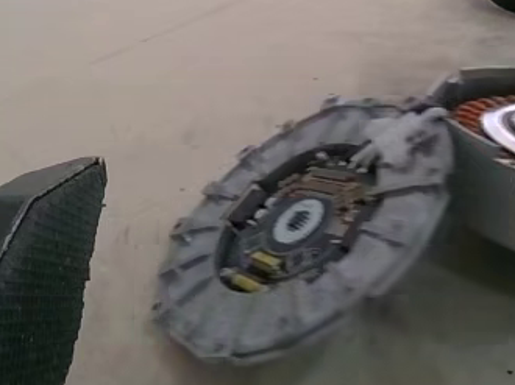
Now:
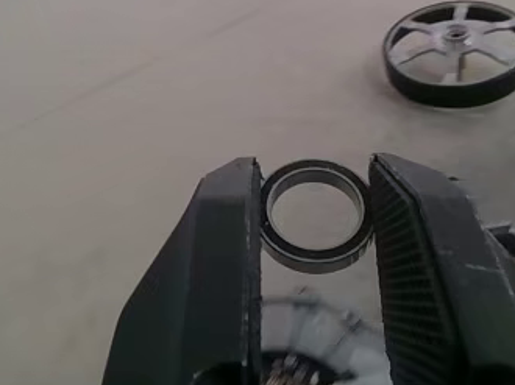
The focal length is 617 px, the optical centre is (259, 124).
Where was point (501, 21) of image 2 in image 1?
out of view
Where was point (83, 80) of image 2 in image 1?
[186, 13]
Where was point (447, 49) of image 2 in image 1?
out of view
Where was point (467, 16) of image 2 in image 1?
out of view
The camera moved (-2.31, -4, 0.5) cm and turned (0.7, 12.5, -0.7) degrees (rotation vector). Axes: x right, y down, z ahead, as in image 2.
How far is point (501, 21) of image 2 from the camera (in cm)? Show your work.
Same point in image 1: out of view, so can't triangulate
Depth by eye ≈ 33.9 cm
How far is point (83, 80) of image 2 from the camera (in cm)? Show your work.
Same point in image 1: (186, 13)
Lens distortion: small
Corrected for the turn = (186, 13) rotated by (-0.7, -12.5, 0.7) degrees = (45, 14)
Shift in y = 14 - 80 = -66 px
Pixels from centre = 14 - 124 = -110 px
Depth = (focal length * move down - pixels from centre * move ahead) / shift = (617 * (-4) - (-110) * 0.5) / (-66) = (-2468 - (-55)) / (-66) = -2413 / (-66) = 36.6 cm
